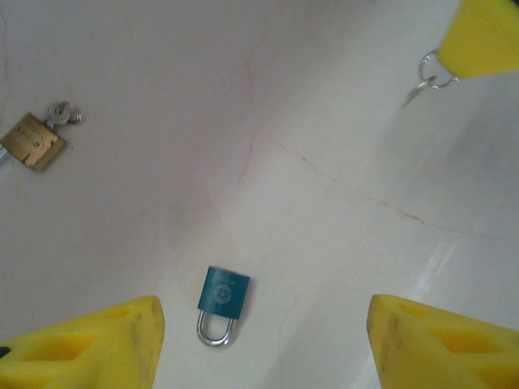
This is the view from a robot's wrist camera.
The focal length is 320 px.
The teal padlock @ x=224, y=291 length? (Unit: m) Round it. The span of the teal padlock @ x=224, y=291 along its longest direction is 0.04 m.
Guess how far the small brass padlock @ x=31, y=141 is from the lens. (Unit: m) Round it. Looking through the camera, the small brass padlock @ x=31, y=141 is about 0.19 m away.
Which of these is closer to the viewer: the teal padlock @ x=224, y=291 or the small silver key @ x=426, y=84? Of the teal padlock @ x=224, y=291 and the small silver key @ x=426, y=84, nearest the camera position is the teal padlock.
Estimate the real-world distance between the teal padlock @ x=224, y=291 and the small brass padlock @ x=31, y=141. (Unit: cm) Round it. A straight line from the teal padlock @ x=224, y=291 to the small brass padlock @ x=31, y=141 would be 15 cm long.
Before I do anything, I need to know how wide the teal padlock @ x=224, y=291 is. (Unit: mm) A gripper closing on the teal padlock @ x=224, y=291 needs an opening of about 24 mm.
